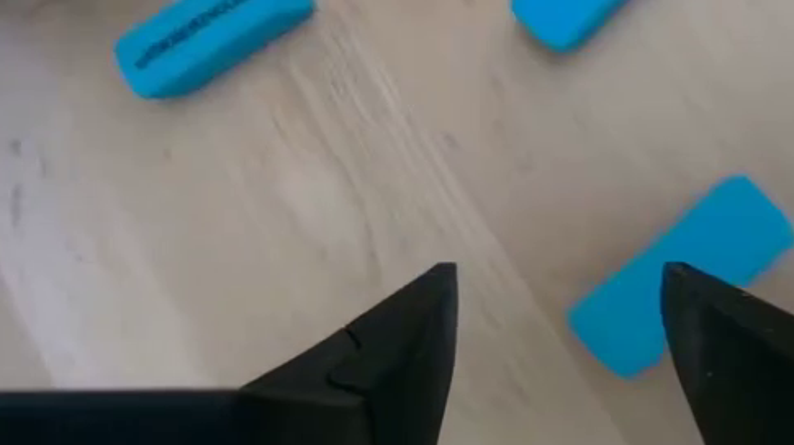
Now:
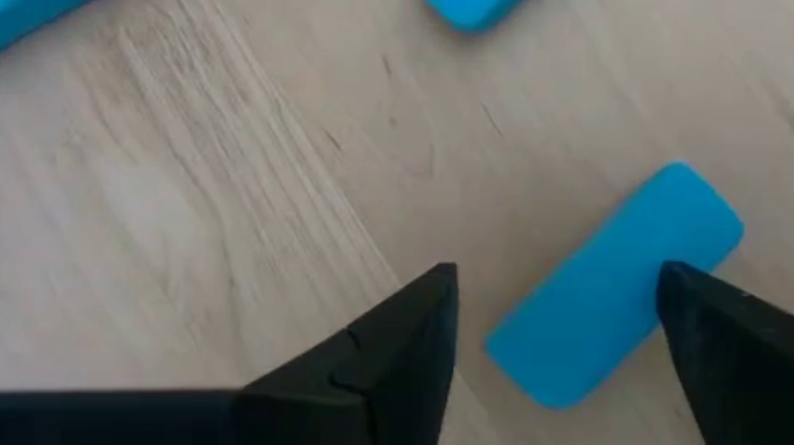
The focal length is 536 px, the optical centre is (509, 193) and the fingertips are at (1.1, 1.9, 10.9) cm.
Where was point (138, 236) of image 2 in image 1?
[305, 220]
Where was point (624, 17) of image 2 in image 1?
[688, 38]
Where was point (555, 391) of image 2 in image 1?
[627, 362]
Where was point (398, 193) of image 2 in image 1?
[505, 185]
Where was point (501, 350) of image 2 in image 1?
[582, 327]
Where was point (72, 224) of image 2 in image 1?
[259, 211]
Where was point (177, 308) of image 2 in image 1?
[332, 274]
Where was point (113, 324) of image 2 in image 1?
[286, 286]
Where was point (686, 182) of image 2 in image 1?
[743, 192]
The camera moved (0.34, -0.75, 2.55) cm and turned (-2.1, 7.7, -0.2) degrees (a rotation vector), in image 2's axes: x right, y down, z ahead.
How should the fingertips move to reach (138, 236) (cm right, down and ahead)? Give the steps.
Match in image 1: (305, 220)
Lens distortion: small
Without the rotation = (305, 220) rotated by (2.1, -7.7, 0.2) degrees = (218, 201)
Disparity in x = 218 − 138 = 80 px
Pixels from centre = 218 − 509 = -291 px
Depth = (focal length × move right − pixels from centre × move ahead) ÷ disparity = (536 × 0.34 − (-291) × 2.55) ÷ 80 = (182.24 − (-742.05)) ÷ 80 = 924.29 ÷ 80 = 11.6 cm
Right of the camera = (x − centre x) × depth ÷ focal length = (138 − 509) × 11.6 ÷ 536 = -8.0 cm
Down from the camera = (y − centre y) × depth ÷ focal length = (236 − 193) × 11.6 ÷ 536 = 0.9 cm
From the fingertips = (right, down, depth) − fingertips = (-8.0, 0.9, 11.6) − (1.1, 1.9, 10.9) = (-9.1, -1.0, 0.7) cm
Between the fingers? no
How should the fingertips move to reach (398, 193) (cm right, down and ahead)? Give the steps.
Match in image 1: (505, 185)
Lens distortion: small
Without the rotation = (505, 185) rotated by (2.1, -7.7, 0.2) degrees = (432, 165)
Disparity in x = 432 − 398 = 34 px
Pixels from centre = 432 − 509 = -77 px
Depth = (focal length × move right − pixels from centre × move ahead) ÷ disparity = (536 × 0.34 − (-77) × 2.55) ÷ 34 = (182.24 − (-196.35)) ÷ 34 = 378.59 ÷ 34 = 11.1 cm
Right of the camera = (x − centre x) × depth ÷ focal length = (398 − 509) × 11.1 ÷ 536 = -2.3 cm
Down from the camera = (y − centre y) × depth ÷ focal length = (193 − 193) × 11.1 ÷ 536 = 0.0 cm
From the fingertips = (right, down, depth) − fingertips = (-2.3, 0.0, 11.1) − (1.1, 1.9, 10.9) = (-3.4, -1.9, 0.2) cm
Between the fingers? maybe
